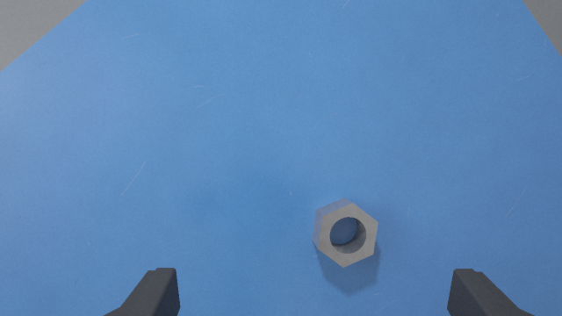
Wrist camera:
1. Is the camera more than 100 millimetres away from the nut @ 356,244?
yes
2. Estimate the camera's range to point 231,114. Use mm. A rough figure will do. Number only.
200
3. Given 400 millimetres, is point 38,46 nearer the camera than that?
yes
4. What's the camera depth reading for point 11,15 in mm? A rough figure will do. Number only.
185
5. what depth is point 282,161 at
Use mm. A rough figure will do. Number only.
205
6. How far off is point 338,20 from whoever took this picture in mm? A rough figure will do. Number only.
203
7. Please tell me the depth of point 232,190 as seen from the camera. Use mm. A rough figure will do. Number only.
204
